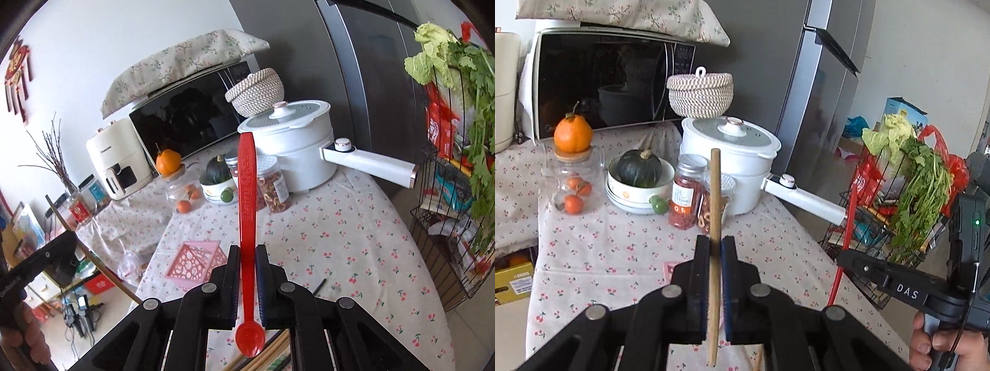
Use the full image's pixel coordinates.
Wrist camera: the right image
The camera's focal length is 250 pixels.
need width of the woven basket near (x=701, y=95)
It's about 160 mm across.
If I'm looking through this camera, how far away is the woven basket near (x=701, y=95)?
The woven basket near (x=701, y=95) sits about 534 mm away.
Depth estimate for the tall grey fridge near (x=805, y=31), please.
I'd estimate 592 mm.
